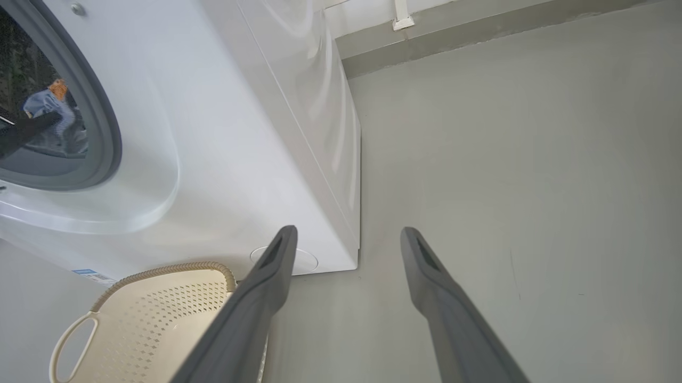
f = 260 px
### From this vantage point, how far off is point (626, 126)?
roughly 39.2 cm

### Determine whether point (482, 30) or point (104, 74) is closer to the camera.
point (104, 74)

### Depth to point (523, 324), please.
roughly 29.5 cm

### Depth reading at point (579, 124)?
roughly 42.5 cm

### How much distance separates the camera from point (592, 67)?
roughly 49.1 cm

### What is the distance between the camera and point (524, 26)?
roughly 63.9 cm

